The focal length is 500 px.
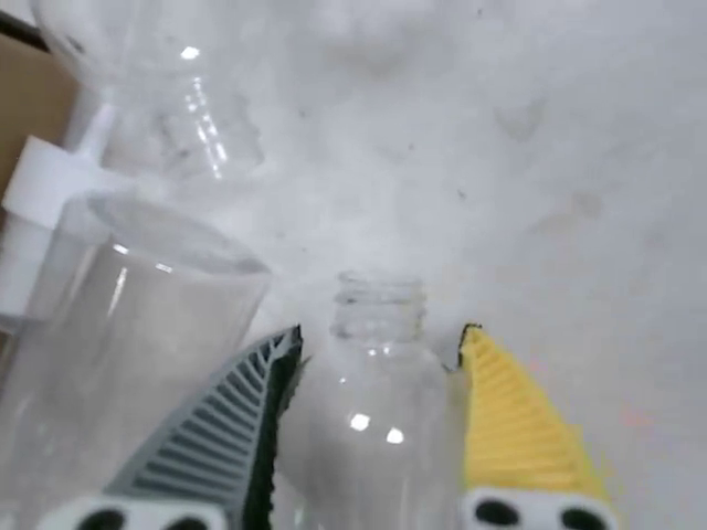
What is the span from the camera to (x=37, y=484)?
5.77 inches

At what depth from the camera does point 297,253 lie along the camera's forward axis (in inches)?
5.07

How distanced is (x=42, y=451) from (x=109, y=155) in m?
0.088

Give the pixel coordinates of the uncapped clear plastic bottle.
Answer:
(377, 434)

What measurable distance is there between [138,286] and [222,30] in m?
0.070

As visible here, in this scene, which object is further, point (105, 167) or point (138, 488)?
point (105, 167)

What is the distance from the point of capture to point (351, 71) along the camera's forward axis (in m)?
0.121

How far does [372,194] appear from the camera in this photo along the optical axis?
12.4cm

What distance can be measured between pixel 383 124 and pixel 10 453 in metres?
0.142

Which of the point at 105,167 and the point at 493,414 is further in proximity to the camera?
the point at 105,167

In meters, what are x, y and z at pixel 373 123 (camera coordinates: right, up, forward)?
(0.004, 0.035, 0.122)

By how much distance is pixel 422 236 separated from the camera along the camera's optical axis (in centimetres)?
12.4

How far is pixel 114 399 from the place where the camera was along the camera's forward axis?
0.141 m

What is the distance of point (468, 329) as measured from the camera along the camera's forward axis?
0.395 ft

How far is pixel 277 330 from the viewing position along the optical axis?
132 millimetres

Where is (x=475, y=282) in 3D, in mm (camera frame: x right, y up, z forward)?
(29, -4, 123)

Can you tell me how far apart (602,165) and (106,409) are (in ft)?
0.476
